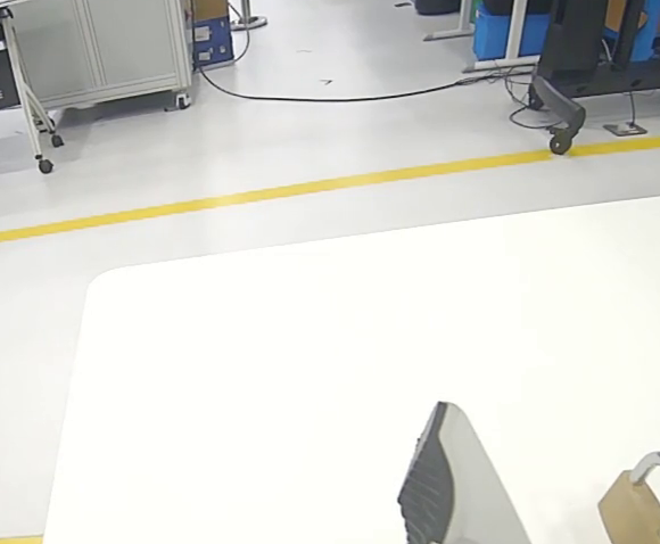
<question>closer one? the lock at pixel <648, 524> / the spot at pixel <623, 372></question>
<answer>The lock at pixel <648, 524></answer>
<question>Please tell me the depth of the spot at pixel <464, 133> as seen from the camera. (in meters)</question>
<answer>2.63 meters</answer>
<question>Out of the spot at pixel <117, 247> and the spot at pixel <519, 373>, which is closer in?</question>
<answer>The spot at pixel <519, 373></answer>
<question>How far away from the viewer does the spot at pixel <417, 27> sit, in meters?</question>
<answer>4.12 meters</answer>
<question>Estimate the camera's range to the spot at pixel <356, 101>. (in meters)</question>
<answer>3.03 meters</answer>
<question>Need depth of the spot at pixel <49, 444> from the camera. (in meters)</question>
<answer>1.17 meters</answer>
